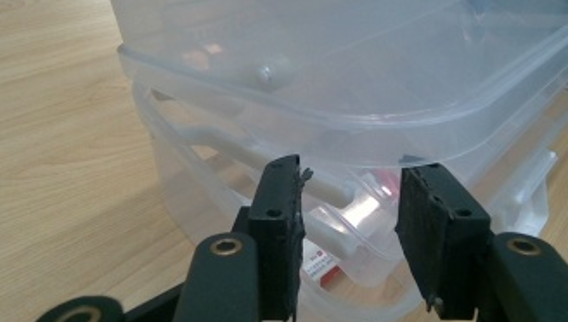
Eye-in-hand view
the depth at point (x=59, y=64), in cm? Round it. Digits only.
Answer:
36
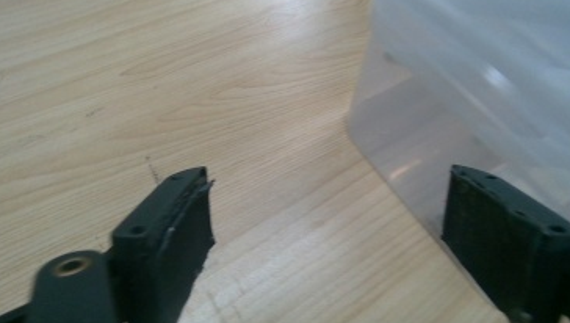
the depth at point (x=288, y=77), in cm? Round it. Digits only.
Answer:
27
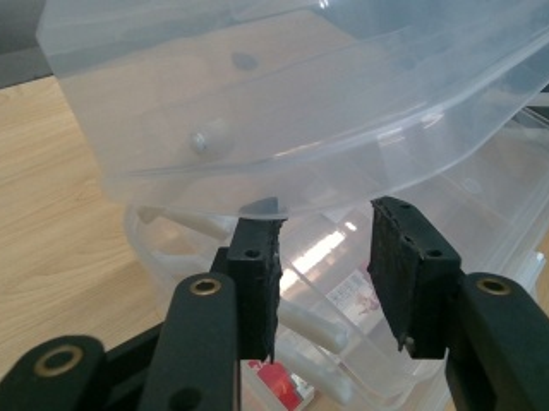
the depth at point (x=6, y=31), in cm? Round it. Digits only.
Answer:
148
